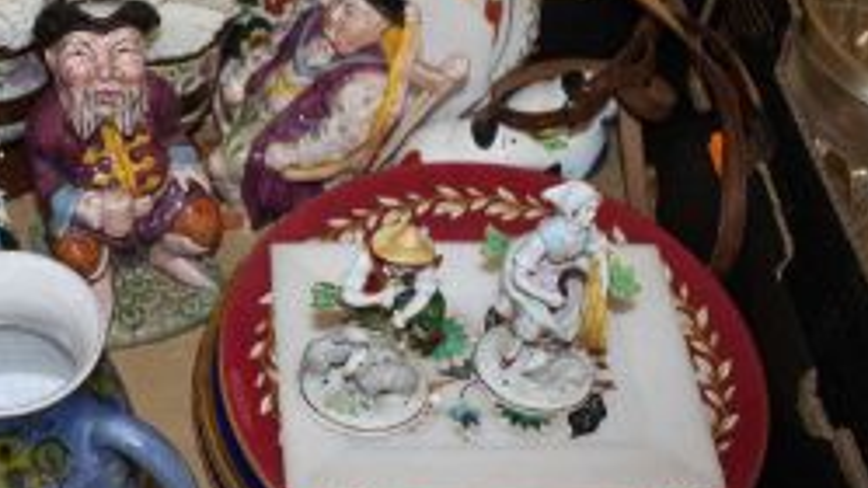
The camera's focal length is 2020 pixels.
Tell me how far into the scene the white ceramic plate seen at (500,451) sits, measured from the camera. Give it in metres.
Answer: ~0.965 metres
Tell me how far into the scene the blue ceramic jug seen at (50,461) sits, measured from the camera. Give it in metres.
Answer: ~0.923 metres
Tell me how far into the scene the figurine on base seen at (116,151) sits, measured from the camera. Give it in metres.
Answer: ~1.030 metres
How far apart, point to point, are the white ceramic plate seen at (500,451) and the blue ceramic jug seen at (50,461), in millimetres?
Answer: ~216 millimetres
